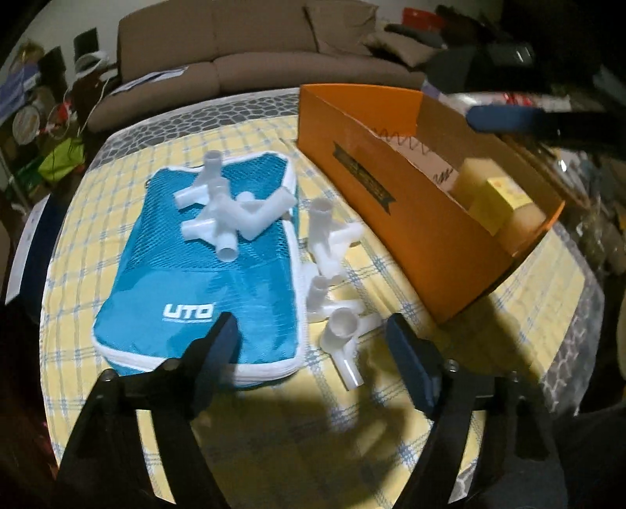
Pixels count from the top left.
- Where in the image can you see an open orange cardboard box? Answer in JSON.
- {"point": [395, 204]}
- How far apart are point (483, 118) and point (478, 155) in real space, point to point (mm)? Answer in JSON.
- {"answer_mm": 258}
- What's the depth to point (414, 348) (mm)? Answer in JSON.
- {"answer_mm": 82}
- Locate the checked-cloth desk and estimate the distance from the camera (mm). Answer in JSON.
- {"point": [117, 165], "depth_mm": 281}
